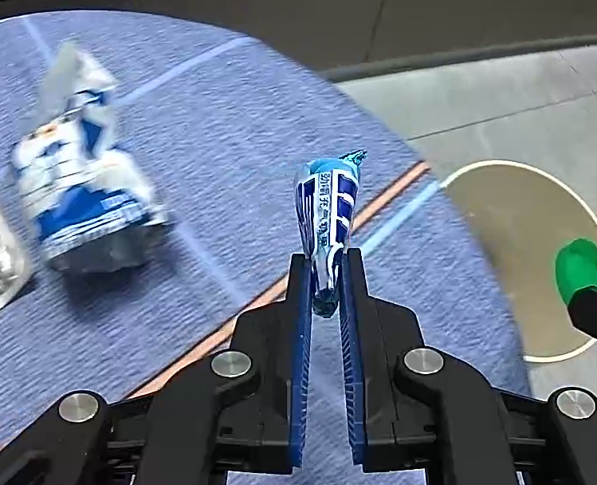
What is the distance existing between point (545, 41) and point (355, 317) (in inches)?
59.26

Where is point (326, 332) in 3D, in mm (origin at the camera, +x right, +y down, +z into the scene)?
(13, 43, 233)

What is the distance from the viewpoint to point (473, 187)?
444 millimetres

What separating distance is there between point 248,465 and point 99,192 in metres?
0.158

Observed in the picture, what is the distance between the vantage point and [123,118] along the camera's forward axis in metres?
0.281

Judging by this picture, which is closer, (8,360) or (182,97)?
(8,360)

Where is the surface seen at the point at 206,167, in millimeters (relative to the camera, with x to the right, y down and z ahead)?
(-52, -41, 271)

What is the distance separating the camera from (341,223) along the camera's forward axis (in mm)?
122

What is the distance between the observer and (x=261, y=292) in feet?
0.785

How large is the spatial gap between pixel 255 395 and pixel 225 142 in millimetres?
220

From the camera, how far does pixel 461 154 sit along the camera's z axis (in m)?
1.053

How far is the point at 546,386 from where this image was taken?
816 millimetres

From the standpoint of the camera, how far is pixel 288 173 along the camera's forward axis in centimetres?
27.4

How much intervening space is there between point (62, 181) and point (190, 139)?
0.104 m

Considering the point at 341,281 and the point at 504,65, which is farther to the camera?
the point at 504,65

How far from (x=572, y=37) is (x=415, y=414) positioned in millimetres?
1623

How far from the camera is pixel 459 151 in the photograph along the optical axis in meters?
1.059

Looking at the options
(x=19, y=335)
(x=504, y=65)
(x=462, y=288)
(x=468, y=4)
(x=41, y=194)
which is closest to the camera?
(x=41, y=194)

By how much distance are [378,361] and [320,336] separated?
0.150 meters

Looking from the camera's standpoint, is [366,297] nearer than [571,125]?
Yes

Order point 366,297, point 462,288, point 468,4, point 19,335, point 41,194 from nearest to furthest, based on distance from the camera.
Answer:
1. point 366,297
2. point 41,194
3. point 19,335
4. point 462,288
5. point 468,4

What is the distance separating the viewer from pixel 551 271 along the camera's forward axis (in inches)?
18.59

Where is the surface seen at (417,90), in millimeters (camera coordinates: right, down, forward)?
(293, -369, 1140)
